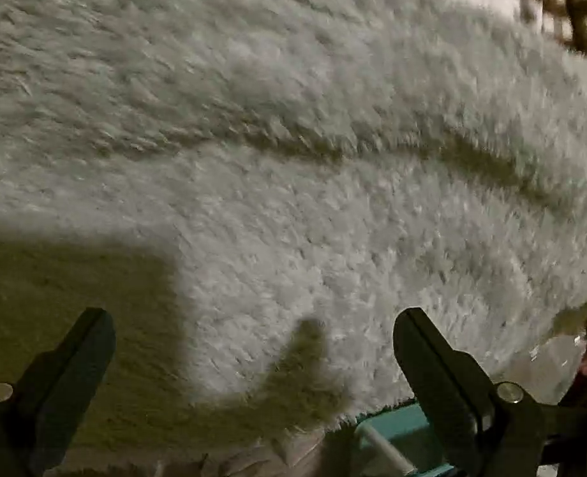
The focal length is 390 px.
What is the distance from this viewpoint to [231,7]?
10.2 cm

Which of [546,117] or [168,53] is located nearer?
[168,53]

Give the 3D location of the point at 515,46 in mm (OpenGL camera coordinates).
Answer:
(116, 93, -159)

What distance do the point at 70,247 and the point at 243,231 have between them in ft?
0.185

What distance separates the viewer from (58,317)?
11.1cm

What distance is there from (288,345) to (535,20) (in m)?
0.219

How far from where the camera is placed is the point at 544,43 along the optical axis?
0.171 meters

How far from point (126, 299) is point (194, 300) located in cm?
2.3

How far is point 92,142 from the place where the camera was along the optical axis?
103mm

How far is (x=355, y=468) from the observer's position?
0.708m

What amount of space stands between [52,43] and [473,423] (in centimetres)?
14.8

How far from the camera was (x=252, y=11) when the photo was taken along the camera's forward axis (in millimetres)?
104

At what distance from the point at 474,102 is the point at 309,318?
108 millimetres

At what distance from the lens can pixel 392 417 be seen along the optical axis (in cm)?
68.0

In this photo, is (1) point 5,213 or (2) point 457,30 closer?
(1) point 5,213

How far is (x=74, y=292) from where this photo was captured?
0.367 feet

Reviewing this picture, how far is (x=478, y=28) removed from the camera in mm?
147

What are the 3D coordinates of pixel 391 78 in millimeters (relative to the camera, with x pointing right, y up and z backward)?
(36, 55, -128)

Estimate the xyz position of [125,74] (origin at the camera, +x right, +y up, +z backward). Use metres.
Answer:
(-0.048, 0.047, -0.098)

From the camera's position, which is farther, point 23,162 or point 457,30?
point 457,30

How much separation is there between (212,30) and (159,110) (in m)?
0.029
